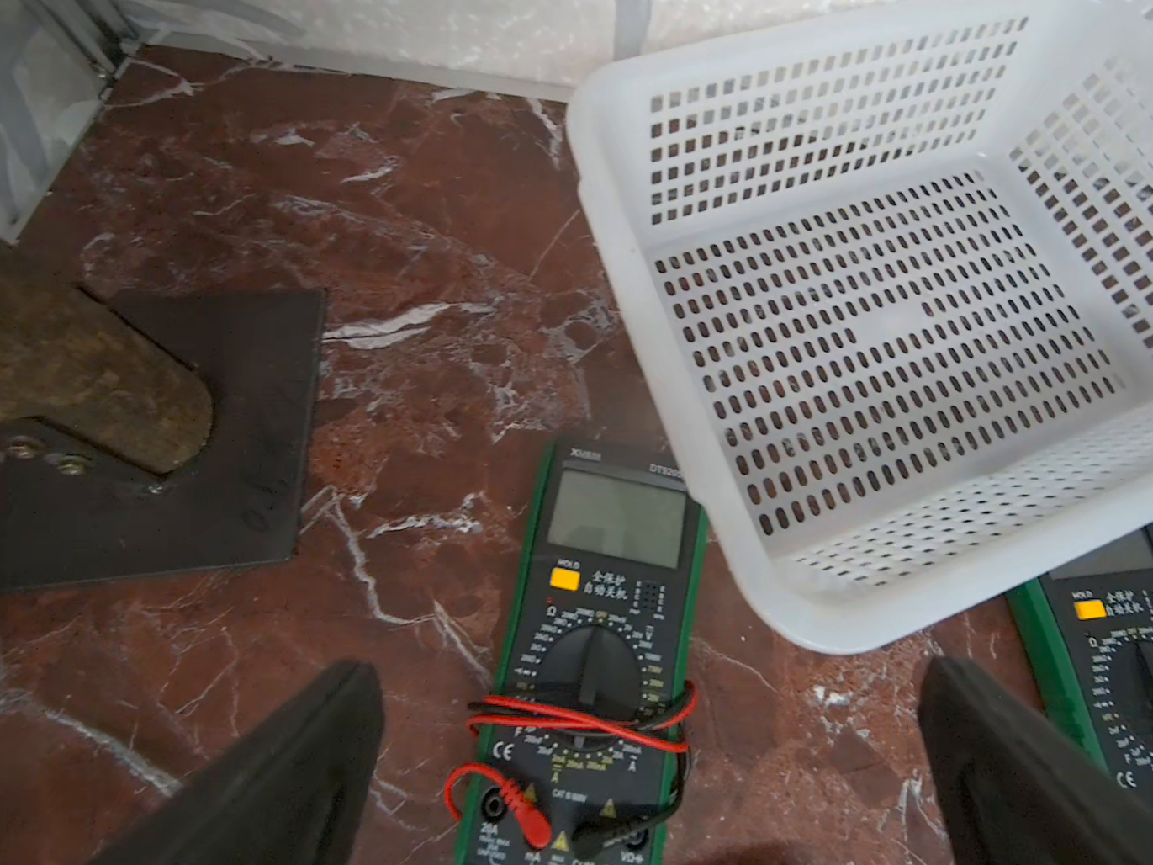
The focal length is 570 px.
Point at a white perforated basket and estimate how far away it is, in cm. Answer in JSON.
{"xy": [997, 300], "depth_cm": 36.5}
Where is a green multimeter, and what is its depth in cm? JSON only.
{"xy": [599, 630], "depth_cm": 24.8}
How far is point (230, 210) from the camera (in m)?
0.352
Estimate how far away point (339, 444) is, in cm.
30.2
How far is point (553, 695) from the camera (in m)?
0.237
